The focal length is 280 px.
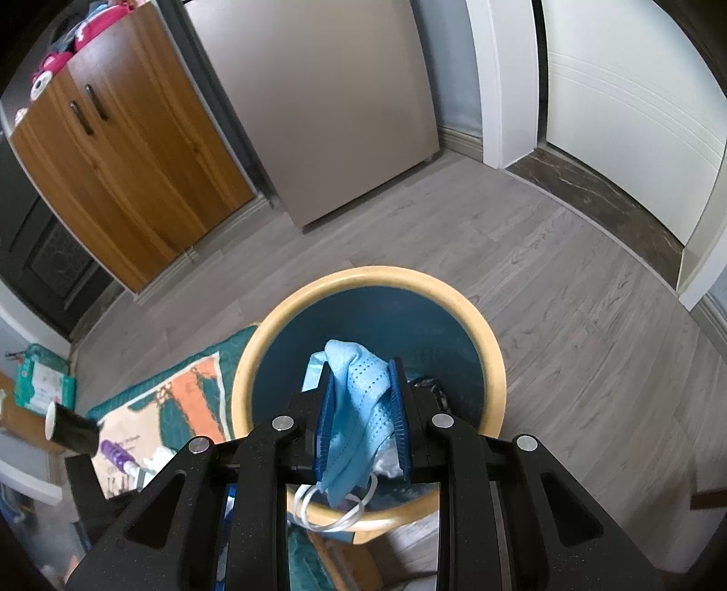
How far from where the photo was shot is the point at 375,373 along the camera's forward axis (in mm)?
116

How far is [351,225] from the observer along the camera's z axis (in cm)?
77.2

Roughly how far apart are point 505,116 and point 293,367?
2.838ft

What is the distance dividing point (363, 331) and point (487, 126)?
30.15 inches

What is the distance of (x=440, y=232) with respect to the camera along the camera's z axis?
2.204 ft

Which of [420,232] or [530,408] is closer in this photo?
[530,408]

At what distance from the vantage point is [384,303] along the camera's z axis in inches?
12.55

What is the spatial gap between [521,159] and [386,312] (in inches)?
34.08

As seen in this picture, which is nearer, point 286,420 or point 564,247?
point 286,420

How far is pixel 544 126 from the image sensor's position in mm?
777

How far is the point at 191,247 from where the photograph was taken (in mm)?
840

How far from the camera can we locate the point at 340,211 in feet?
2.704

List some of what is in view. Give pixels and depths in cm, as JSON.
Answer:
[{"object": "trash bin", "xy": [492, 358], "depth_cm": 21.2}, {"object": "light blue face mask", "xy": [358, 400], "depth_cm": 11.2}]

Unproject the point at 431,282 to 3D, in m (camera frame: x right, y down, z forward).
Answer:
(0.067, -0.017, 0.270)

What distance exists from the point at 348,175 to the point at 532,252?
0.529 m

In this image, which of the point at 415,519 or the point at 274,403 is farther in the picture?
the point at 274,403

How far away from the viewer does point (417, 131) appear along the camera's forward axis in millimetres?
747

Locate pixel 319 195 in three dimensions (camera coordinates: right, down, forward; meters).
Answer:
(-0.123, -0.290, 0.729)
